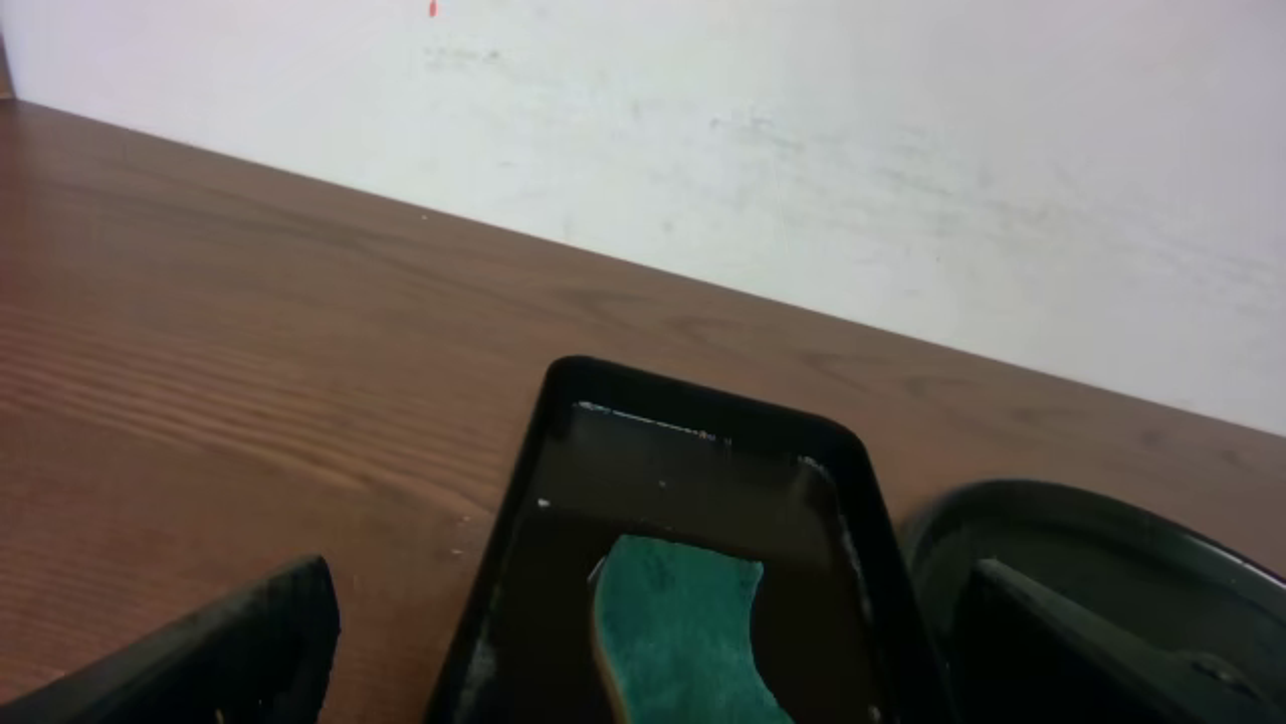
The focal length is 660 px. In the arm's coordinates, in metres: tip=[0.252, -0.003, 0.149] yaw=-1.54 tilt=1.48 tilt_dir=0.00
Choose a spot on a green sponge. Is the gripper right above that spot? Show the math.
Green sponge: at (676, 590)
Spot straight below the gripper: below the picture
Offset right in the picture ≈ 0.048 m
Offset up in the picture ≈ 0.115 m
Picture right, in the arm's axes = (cos(yaw), sin(yaw)) = (cos(-1.54), sin(-1.54)) = (0.031, -1.000)
Picture up, in the arm's axes = (-sin(yaw), cos(yaw)) = (1.000, 0.031)
Move = offset right × picture right + offset up × picture up = 0.048 × (0.031, -1.000) + 0.115 × (1.000, 0.031) = (0.116, -0.044) m
Target = tip + move = (0.252, -0.003) + (0.116, -0.044) = (0.368, -0.047) m
Distance to move = √(0.116² + (-0.044)²) = 0.124 m
Lined up (within 0.02 m)? 0.124 ≥ 0.02, so no
